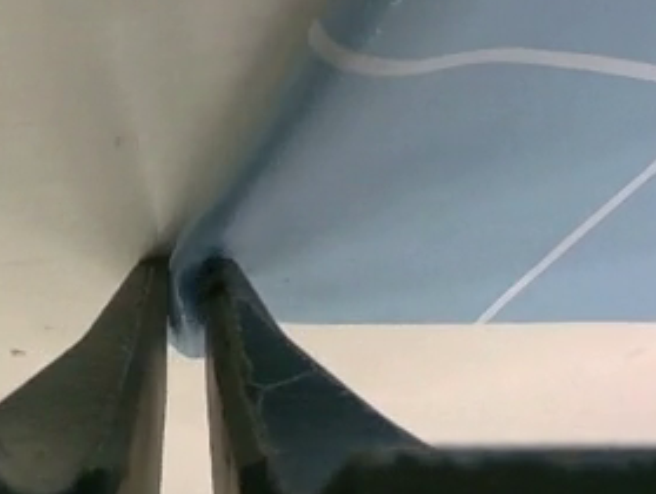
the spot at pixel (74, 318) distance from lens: 0.15 m
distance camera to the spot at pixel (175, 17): 0.10 m
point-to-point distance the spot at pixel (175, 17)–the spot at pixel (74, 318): 0.07 m
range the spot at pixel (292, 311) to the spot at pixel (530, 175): 0.05 m
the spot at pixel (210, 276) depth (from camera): 0.14 m
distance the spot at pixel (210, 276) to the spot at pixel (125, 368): 0.04 m
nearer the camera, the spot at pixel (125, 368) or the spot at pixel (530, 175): the spot at pixel (125, 368)
